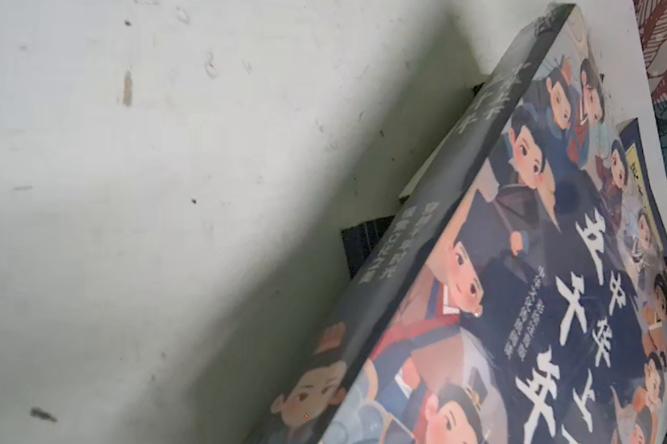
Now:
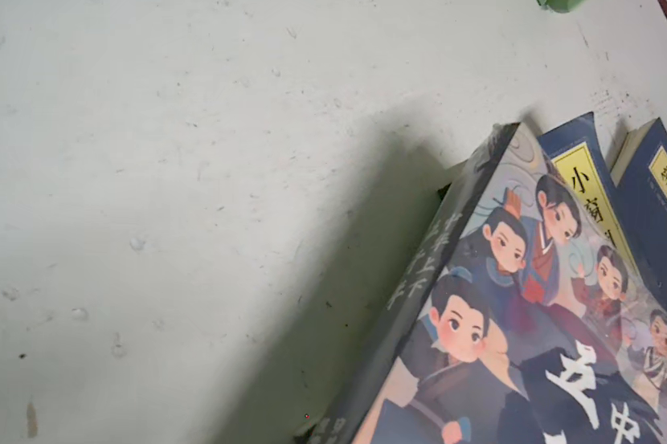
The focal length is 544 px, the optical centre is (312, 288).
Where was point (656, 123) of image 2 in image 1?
[634, 122]
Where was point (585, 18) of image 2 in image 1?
[589, 16]
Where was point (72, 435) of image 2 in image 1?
[163, 124]
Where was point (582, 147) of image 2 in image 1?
hidden
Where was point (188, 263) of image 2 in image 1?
[279, 26]
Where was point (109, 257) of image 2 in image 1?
out of view
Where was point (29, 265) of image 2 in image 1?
out of view
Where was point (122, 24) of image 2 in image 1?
out of view
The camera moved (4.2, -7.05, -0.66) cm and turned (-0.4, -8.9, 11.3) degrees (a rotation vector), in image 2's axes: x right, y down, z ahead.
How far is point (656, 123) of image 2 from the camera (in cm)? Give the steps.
Match in image 1: (634, 122)
Lens distortion: small, but non-square pixels can throw off triangulation
Depth ≈ 40.1 cm
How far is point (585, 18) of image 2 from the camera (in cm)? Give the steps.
Match in image 1: (589, 16)
Lens distortion: small, but non-square pixels can throw off triangulation
Depth ≈ 43.5 cm
